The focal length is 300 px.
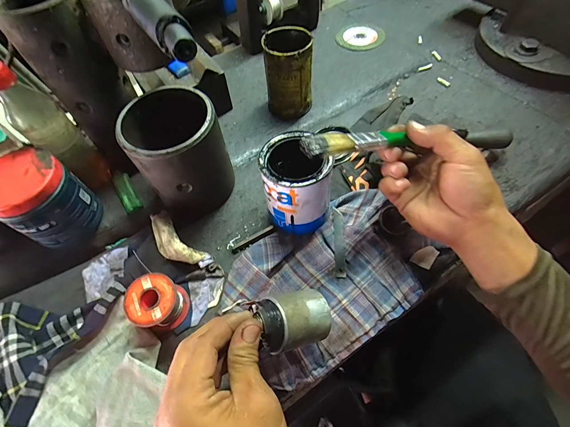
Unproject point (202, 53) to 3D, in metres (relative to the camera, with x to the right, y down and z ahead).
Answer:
(-0.137, -0.265, 0.490)

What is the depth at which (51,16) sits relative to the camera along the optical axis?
292 mm

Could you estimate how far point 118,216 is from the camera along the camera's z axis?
0.434m

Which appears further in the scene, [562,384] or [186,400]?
[562,384]

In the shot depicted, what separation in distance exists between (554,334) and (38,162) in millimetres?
560

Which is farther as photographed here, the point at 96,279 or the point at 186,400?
the point at 96,279

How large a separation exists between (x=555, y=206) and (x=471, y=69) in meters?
0.957

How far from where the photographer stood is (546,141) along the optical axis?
1.437ft

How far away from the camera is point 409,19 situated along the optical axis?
0.649m

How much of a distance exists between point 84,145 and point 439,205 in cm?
46.3

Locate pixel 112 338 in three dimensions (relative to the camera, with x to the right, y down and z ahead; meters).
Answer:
(-0.197, 0.143, 0.341)

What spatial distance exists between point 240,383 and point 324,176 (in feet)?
0.663

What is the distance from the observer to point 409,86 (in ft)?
1.769

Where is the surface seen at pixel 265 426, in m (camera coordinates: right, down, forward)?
(-0.013, 0.139, 0.198)

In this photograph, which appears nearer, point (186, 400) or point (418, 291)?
point (186, 400)

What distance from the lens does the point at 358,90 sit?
539 mm

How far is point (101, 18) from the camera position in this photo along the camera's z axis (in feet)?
0.988

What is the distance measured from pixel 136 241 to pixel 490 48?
671 millimetres

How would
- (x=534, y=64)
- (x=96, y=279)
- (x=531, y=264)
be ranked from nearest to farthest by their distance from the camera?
1. (x=531, y=264)
2. (x=96, y=279)
3. (x=534, y=64)

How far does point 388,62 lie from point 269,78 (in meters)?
0.266

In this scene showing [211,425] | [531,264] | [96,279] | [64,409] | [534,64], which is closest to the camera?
[211,425]

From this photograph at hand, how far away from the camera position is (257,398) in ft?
0.678

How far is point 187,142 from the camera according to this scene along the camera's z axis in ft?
1.030
